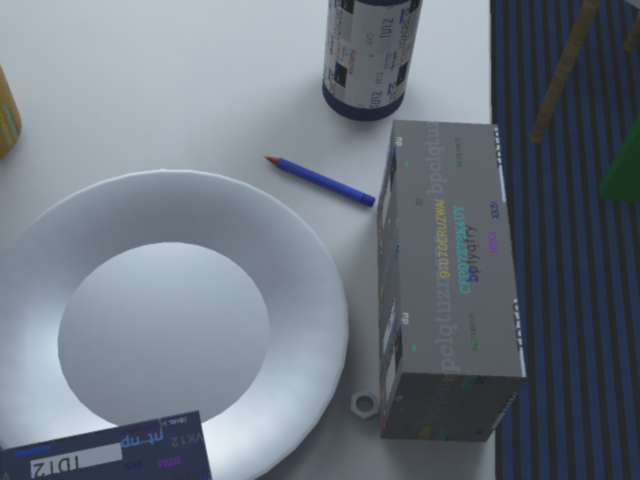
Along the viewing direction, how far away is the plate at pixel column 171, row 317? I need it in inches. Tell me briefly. Somewhere near 21.0 inches.
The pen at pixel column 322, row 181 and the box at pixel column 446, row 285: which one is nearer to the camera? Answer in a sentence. I'd say the box.
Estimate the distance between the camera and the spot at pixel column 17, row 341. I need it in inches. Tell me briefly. Depth: 20.2 inches.
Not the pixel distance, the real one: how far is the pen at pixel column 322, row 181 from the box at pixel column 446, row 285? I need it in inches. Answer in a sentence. It comes to 6.7 inches.
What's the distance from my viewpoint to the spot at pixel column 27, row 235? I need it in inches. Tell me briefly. Maybe 21.4 inches.
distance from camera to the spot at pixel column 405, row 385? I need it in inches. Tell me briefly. Around 17.1 inches.
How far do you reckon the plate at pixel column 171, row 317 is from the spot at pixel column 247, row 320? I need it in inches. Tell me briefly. Straight line: 1.9 inches.
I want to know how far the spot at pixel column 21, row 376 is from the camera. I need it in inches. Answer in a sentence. It's roughly 19.7 inches from the lens.
